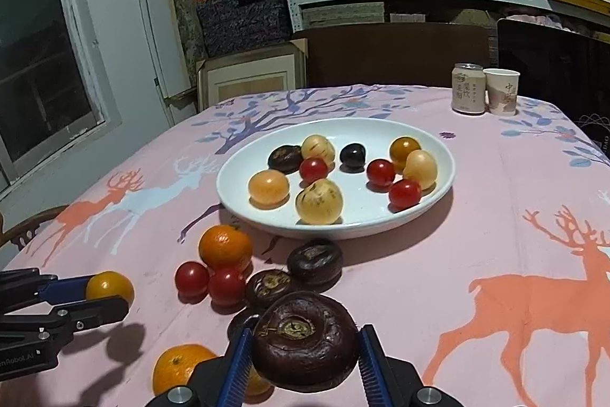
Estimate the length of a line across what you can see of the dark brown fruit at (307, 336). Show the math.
True span ≈ 3.8 cm
Opposite edges: (291, 391), (321, 295)
Span in pixels = √((321 − 291)² + (391 − 295)²) = 101 px
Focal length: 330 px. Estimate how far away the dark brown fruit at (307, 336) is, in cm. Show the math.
Depth = focal length × true span ÷ span in pixels = 330 × 3.8 ÷ 101 = 12.4 cm
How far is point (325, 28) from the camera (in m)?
1.244
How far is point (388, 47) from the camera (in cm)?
119.4
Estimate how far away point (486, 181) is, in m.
0.328
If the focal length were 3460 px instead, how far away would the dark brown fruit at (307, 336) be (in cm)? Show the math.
Depth = focal length × true span ÷ span in pixels = 3460 × 3.8 ÷ 101 = 130.2 cm
